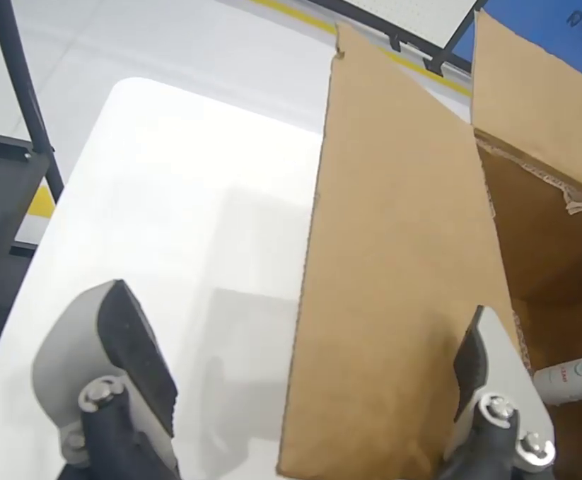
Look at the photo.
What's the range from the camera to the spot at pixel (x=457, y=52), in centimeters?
about 223.0 centimeters
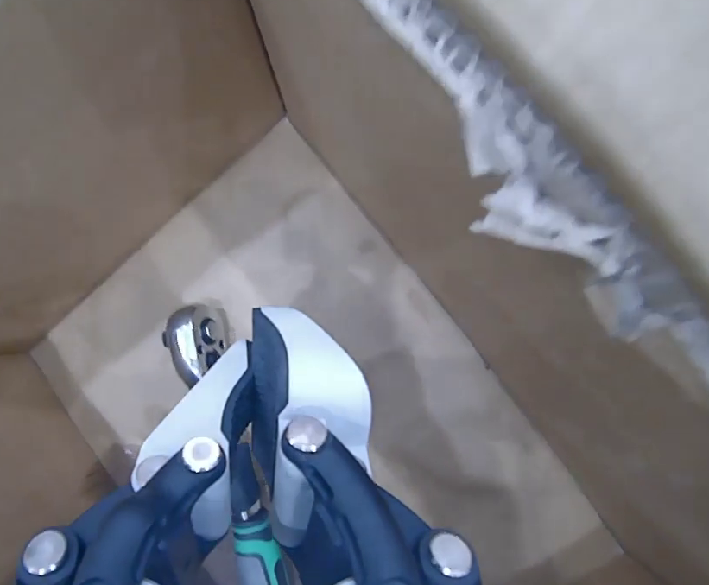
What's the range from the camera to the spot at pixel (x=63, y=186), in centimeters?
about 14.7 centimeters
